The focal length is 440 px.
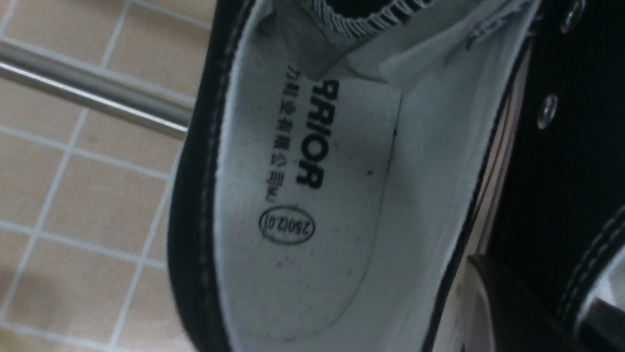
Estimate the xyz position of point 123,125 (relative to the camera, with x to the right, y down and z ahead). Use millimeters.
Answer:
(-95, -28, 213)

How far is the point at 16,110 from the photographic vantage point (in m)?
0.203

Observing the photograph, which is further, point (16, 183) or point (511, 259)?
point (16, 183)

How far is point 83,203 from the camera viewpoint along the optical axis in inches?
8.01

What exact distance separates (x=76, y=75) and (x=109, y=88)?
0.050ft

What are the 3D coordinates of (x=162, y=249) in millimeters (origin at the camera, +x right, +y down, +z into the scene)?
(-75, 30, 208)

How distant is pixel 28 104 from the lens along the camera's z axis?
205mm

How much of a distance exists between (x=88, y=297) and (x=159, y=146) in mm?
75

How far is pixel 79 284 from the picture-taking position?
197mm

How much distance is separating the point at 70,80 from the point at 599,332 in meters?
0.227

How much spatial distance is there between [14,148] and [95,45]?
0.198 ft

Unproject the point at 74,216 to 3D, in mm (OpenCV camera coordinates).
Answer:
(-112, 15, 201)

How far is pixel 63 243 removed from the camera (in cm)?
19.9

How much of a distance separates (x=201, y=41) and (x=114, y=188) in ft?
0.282

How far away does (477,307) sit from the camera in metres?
0.090

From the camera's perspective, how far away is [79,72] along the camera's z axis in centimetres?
21.2

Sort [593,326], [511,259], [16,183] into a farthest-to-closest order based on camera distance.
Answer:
1. [16,183]
2. [511,259]
3. [593,326]

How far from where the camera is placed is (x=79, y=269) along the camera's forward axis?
7.82 inches

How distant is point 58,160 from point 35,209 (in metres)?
0.024

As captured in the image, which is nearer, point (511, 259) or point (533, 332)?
point (533, 332)

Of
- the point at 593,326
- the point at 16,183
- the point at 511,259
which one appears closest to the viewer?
the point at 593,326

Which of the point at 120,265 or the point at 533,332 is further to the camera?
the point at 120,265

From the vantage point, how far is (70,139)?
20.7cm
